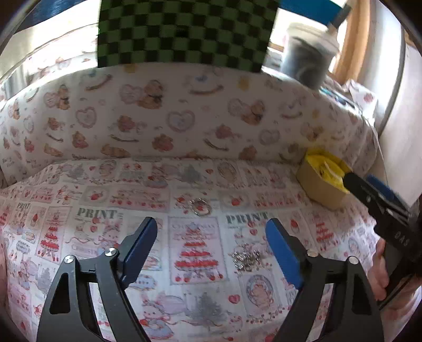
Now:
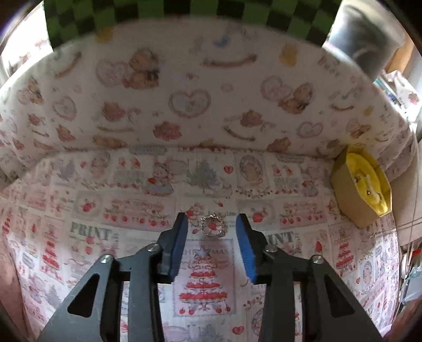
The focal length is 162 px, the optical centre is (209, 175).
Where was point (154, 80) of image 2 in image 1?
[159, 102]
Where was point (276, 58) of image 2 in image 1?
[235, 86]
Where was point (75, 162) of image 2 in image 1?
[84, 167]
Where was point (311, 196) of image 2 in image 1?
[280, 188]
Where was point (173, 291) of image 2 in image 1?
[169, 259]
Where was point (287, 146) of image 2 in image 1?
[254, 153]
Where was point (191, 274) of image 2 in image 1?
[185, 244]
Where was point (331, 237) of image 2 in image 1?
[305, 217]
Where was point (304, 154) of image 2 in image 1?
[270, 160]
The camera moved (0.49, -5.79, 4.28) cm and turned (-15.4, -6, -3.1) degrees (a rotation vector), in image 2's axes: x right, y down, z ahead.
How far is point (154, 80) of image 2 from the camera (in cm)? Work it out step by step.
Match in image 1: (159, 102)
Lens distortion: too large to triangulate
Depth ≈ 10.1 cm
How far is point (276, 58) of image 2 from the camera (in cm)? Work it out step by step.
Match in image 1: (235, 86)
Lens distortion: too large to triangulate
Depth ≈ 8.6 cm
